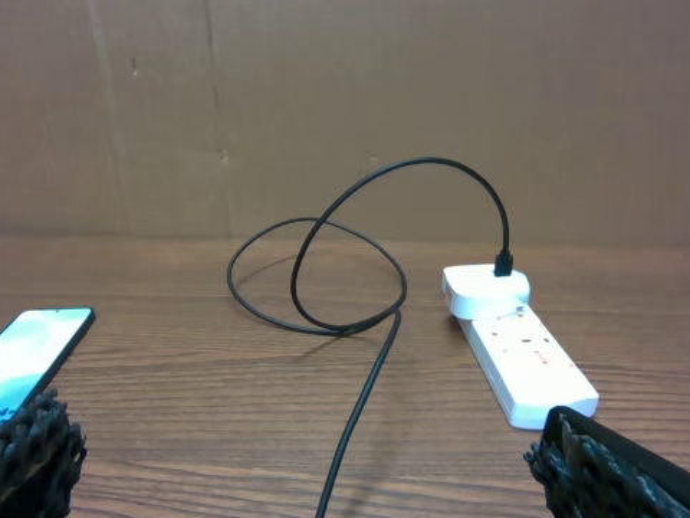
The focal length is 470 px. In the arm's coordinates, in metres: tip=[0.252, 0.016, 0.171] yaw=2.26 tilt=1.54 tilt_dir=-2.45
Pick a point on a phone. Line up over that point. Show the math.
Phone: at (15, 366)
Spot straight below the gripper: below the picture
Offset right in the picture ≈ -0.261 m
Offset up in the picture ≈ 0.237 m
Picture right, in the arm's axes = (cos(yaw), sin(yaw)) = (cos(2.26), sin(2.26)) = (-0.636, 0.772)
Picture up, in the arm's axes = (-sin(yaw), cos(yaw)) = (-0.772, -0.636)
Move = offset right * picture right + offset up * picture up = -0.261 * (-0.636, 0.772) + 0.237 * (-0.772, -0.636) = (-0.017, -0.352) m
Target = tip + move = (0.252, 0.016) + (-0.017, -0.352) = (0.235, -0.336) m
Distance to move = sqrt((-0.017)^2 + (-0.352)^2) = 0.352 m
Lined up to begin with (within 0.02 m)? 0.352 >= 0.02, so no
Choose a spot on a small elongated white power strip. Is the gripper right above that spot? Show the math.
Small elongated white power strip: at (536, 379)
Spot straight below the gripper: below the picture
Offset right in the picture ≈ 0.156 m
Offset up in the picture ≈ 0.195 m
Picture right, in the arm's axes = (cos(yaw), sin(yaw)) = (cos(2.26), sin(2.26)) = (-0.636, 0.772)
Picture up, in the arm's axes = (-sin(yaw), cos(yaw)) = (-0.772, -0.636)
Move = offset right * picture right + offset up * picture up = 0.156 * (-0.636, 0.772) + 0.195 * (-0.772, -0.636) = (-0.250, -0.004) m
Target = tip + move = (0.252, 0.016) + (-0.250, -0.004) = (0.002, 0.012) m
Distance to move = sqrt((-0.250)^2 + (-0.004)^2) = 0.250 m
Lined up (within 0.02 m)? 0.250 >= 0.02, so no
